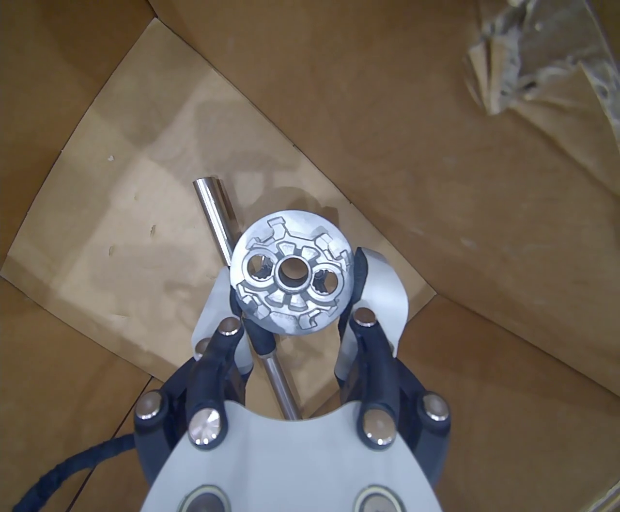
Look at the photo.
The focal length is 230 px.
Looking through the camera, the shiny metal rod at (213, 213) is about 14.8cm away.
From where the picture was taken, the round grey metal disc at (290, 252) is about 10.5cm away.
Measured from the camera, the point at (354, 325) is 8.5cm away.
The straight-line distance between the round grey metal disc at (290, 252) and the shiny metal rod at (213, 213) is 7.1cm.
